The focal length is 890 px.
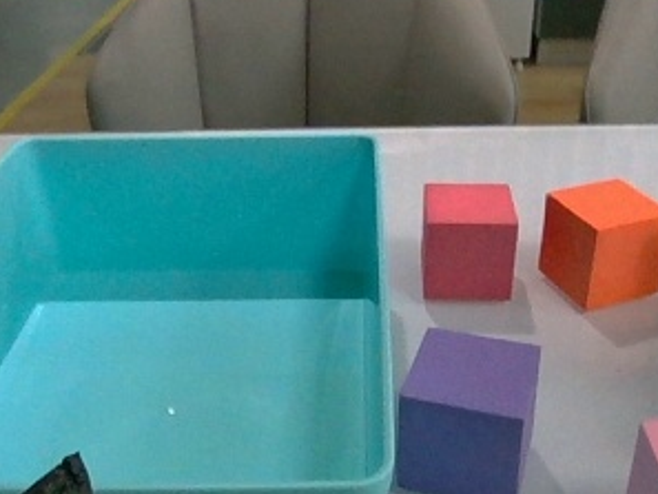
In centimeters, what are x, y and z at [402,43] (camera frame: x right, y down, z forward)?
(8.4, -23.4, 102.0)

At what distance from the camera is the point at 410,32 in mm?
1010

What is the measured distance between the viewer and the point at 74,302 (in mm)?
590

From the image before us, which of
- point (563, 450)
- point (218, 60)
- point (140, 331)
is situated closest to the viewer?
point (563, 450)

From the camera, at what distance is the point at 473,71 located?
37.93 inches

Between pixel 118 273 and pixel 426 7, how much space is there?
1.778 ft

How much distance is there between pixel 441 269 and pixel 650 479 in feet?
0.75

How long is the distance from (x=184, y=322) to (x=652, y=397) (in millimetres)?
288

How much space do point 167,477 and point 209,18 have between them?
704mm

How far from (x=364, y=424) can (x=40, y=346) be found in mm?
213

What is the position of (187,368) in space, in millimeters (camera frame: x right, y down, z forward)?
(-84, 72, 526)

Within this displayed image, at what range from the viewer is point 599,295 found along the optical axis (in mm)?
566

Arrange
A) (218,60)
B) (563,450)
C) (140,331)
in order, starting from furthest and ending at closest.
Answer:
(218,60), (140,331), (563,450)

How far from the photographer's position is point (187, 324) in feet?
1.86

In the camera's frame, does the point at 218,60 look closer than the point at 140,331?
No

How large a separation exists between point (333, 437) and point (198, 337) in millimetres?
126

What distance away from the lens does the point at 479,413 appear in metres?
0.39

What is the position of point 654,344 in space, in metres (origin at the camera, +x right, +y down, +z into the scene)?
(0.201, 0.060, 0.540)

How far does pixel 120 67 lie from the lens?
39.23 inches

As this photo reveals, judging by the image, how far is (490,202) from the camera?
1.886 ft

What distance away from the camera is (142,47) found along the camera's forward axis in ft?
3.29
